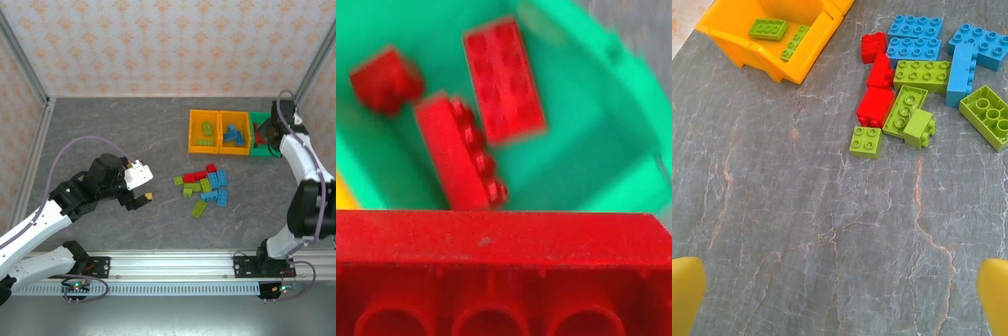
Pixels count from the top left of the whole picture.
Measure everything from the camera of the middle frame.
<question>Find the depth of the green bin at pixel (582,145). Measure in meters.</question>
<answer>0.238 meters.</answer>
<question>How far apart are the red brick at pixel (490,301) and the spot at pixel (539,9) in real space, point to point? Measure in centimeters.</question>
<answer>14.5 centimeters.</answer>
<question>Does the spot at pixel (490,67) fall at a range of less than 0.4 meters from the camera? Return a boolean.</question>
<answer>True</answer>
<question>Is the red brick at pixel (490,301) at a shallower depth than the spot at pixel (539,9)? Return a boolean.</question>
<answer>True</answer>
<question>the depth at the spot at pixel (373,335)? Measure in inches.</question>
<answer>2.6 inches.</answer>
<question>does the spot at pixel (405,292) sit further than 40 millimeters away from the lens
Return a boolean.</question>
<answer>True</answer>
